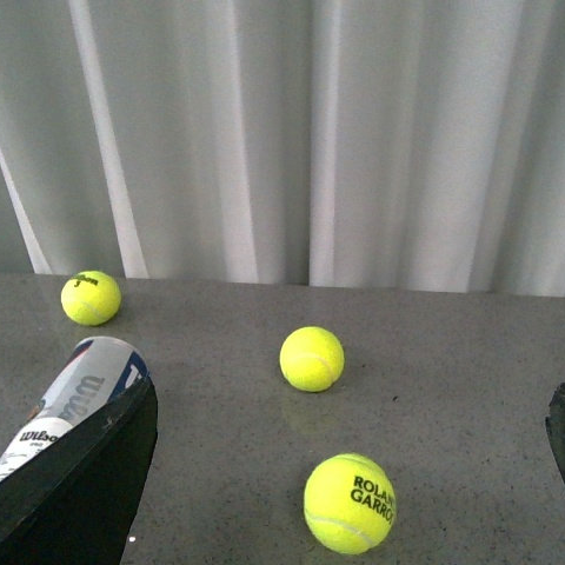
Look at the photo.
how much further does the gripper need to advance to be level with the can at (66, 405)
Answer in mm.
Around 168 mm to go.
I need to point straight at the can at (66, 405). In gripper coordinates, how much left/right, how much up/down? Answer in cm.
Shift 17.9 cm left and 16.8 cm down.
